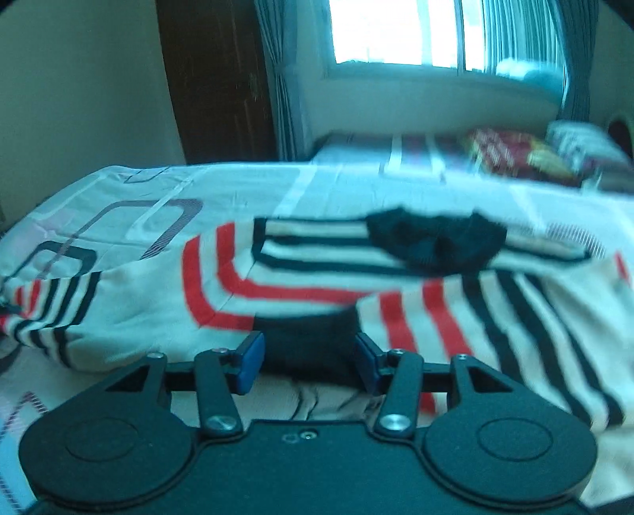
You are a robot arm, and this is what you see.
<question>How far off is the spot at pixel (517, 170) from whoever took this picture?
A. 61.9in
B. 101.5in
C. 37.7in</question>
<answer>C</answer>
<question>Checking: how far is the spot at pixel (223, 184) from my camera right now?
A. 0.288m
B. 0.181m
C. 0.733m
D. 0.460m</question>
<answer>D</answer>
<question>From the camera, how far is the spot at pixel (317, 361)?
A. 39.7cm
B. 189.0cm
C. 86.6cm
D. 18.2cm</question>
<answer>D</answer>
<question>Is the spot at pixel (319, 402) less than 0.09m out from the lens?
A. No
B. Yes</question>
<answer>A</answer>
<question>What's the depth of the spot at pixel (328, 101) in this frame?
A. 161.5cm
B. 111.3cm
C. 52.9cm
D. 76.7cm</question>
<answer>A</answer>
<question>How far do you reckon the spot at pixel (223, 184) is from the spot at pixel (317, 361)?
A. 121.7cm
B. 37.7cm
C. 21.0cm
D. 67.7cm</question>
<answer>B</answer>
